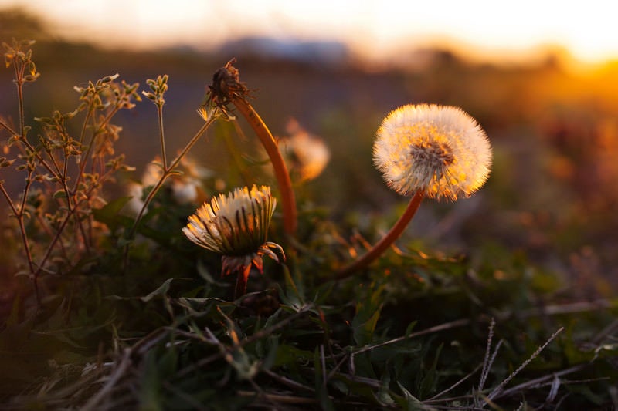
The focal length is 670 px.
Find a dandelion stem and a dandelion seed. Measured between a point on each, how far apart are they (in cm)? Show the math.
Dandelion stem: at (273, 160), depth: about 21.3 cm
Dandelion seed: at (426, 163), depth: about 19.5 cm
Offset in the image plane: about 4.5 cm
Depth offset = 21.3 - 19.5 = 1.8 cm
Distance = sqrt(offset in the image plane^2 + depth offset^2) = sqrt(4.5^2 + 1.8^2) = 4.8 cm
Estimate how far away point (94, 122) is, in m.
0.195
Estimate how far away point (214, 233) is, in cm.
18.7
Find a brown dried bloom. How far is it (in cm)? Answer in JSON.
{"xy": [236, 230], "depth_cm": 18.4}
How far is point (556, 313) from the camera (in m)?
0.282
